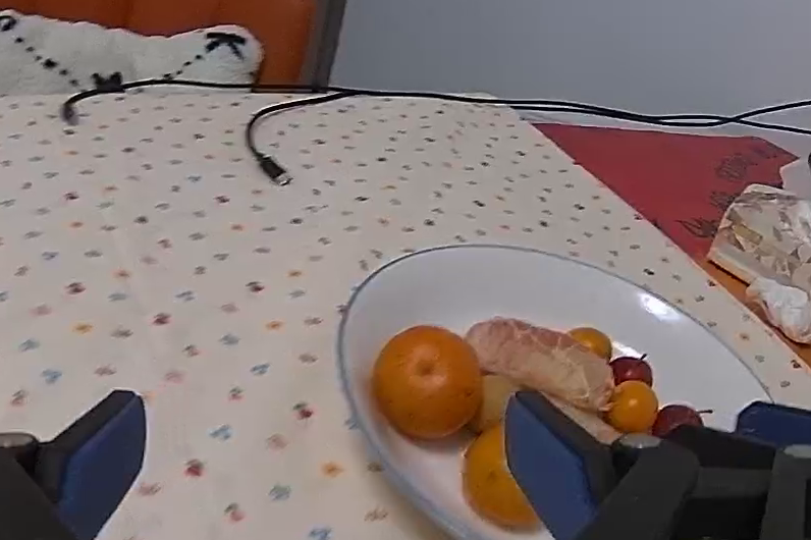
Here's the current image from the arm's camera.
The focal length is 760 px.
point-to-point distance the white plate at (440,285)–the whole orange at (424,382)	8 cm.
camera range to the whole orange at (424,382)	28 cm.
the white plate depth (from camera)	35 cm.
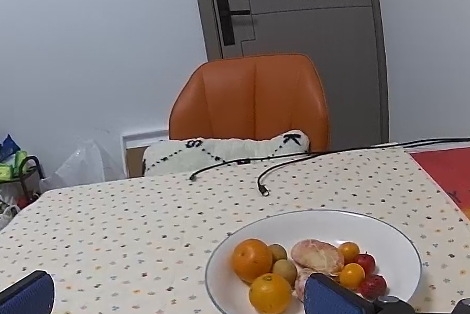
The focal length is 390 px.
point-to-point distance the smaller orange at (269,290)–the white plate at (396,257)	14 cm.
camera range to the white plate	34 cm.
the larger orange at (251,259) depth (from camera)	37 cm.
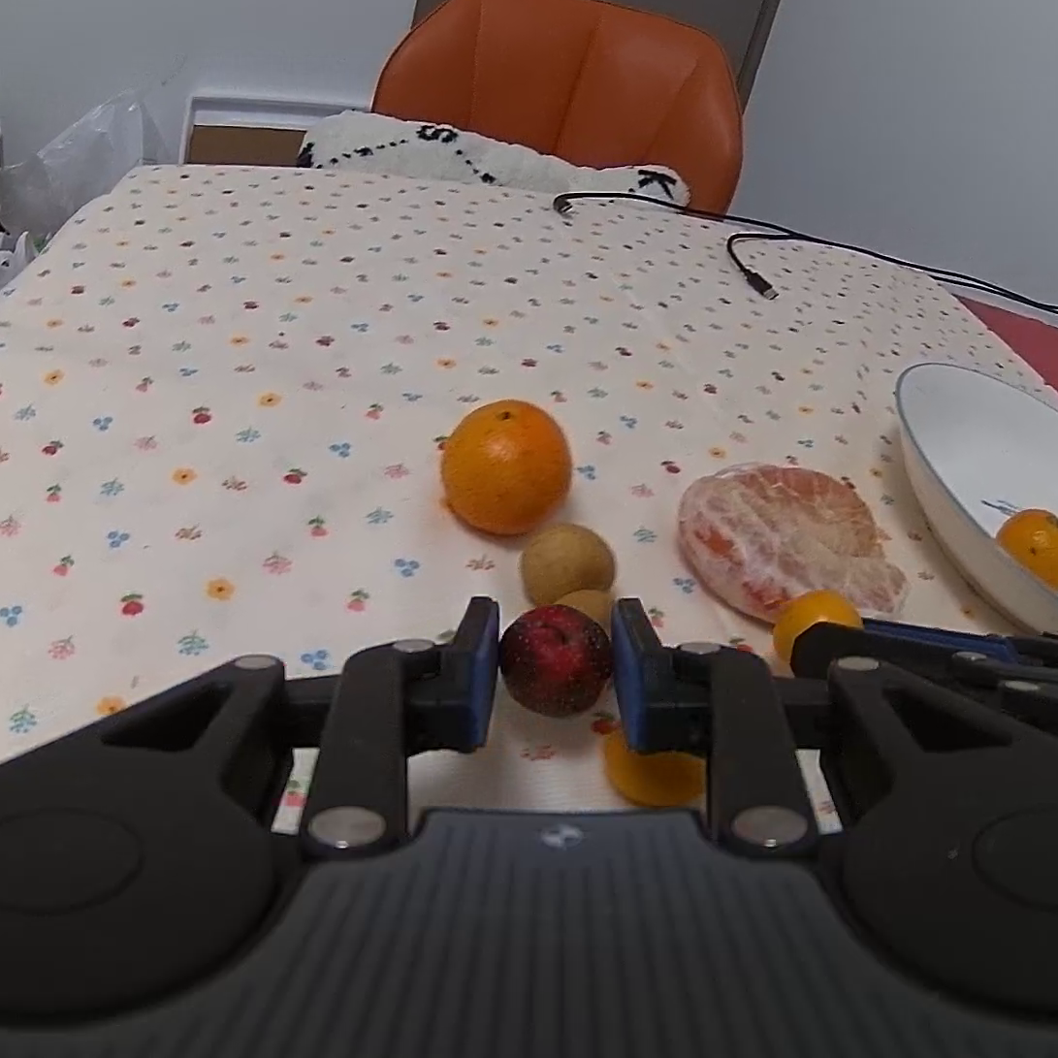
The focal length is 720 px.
point-to-point distance the orange at (504,456)–the bowl at (983,451)	28 cm.
camera range to the orange at (504,456)	21 cm.
the bowl at (983,451) depth (from camera)	34 cm.
